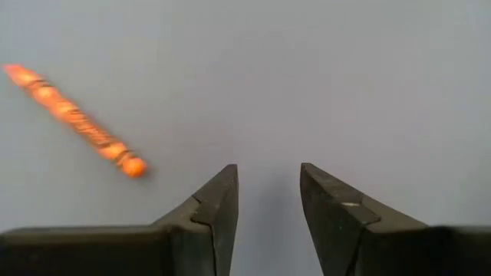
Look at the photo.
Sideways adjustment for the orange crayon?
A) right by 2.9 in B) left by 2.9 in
B)

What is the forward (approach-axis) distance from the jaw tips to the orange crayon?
0.6 in.

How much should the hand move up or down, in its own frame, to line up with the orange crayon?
Up by 0.4 in.

